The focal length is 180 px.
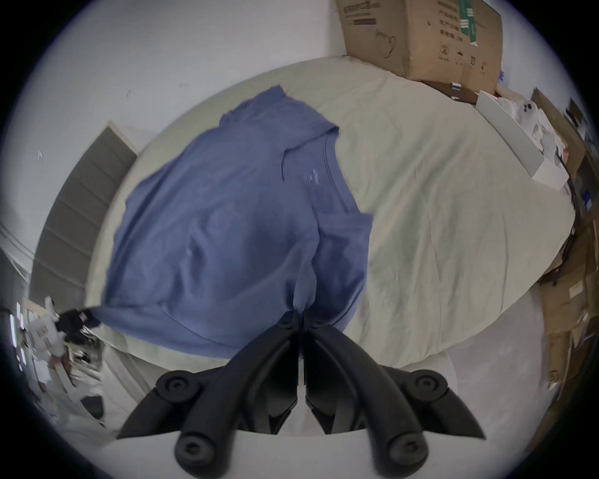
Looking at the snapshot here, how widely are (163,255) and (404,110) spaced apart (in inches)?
20.46

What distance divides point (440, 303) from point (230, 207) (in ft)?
0.913

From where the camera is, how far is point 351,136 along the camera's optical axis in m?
0.242

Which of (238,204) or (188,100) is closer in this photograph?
(238,204)

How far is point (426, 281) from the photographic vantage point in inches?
5.50

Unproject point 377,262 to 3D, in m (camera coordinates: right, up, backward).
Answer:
(0.076, -0.022, -0.160)

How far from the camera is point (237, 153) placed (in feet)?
0.943

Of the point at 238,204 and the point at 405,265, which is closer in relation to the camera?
the point at 405,265

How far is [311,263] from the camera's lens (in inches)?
6.91

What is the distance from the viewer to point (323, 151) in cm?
24.0

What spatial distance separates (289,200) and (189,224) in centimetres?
16.8

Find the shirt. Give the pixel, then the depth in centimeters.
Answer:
(227, 210), 23.7 centimeters

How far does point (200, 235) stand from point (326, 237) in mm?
177

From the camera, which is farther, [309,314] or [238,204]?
[238,204]

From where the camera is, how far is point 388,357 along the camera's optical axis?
12.2 cm

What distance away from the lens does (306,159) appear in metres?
0.242

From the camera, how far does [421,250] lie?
0.152 meters

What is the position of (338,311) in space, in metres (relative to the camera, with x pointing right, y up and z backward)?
(0.035, -0.064, -0.148)
